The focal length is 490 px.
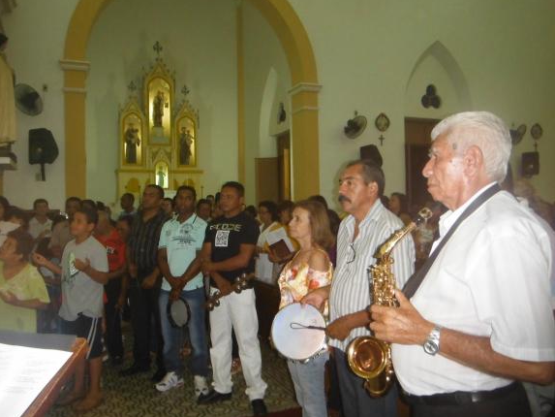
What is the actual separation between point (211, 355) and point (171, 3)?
12.5 m

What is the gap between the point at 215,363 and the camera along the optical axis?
3.96 meters

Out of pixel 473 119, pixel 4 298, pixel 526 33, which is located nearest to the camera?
pixel 473 119

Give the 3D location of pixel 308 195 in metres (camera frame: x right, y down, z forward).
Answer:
(0.51, -0.21, 7.99)

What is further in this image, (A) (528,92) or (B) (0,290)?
(A) (528,92)

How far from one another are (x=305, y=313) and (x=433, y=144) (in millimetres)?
1334

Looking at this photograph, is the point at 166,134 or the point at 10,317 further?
the point at 166,134

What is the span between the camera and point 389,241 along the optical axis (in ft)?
7.03

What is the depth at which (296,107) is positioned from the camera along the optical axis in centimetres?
820

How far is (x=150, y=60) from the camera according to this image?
13.8 meters

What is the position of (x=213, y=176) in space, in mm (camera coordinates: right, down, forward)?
(-1864, -916, 14178)

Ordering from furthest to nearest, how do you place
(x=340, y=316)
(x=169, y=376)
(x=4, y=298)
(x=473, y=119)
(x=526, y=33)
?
(x=526, y=33)
(x=169, y=376)
(x=4, y=298)
(x=340, y=316)
(x=473, y=119)

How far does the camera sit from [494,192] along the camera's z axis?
1.62m

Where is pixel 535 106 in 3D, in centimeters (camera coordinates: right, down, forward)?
(514, -204, 977)

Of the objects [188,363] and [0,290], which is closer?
[0,290]

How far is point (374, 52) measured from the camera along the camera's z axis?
8.37m

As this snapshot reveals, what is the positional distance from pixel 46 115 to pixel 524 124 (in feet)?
28.0

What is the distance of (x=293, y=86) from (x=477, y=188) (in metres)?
6.81

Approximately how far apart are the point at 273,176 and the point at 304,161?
477 cm

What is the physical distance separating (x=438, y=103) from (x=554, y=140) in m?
2.45

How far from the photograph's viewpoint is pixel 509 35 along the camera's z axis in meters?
9.42

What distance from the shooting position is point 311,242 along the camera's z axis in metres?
3.08

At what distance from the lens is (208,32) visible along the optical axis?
46.6 feet
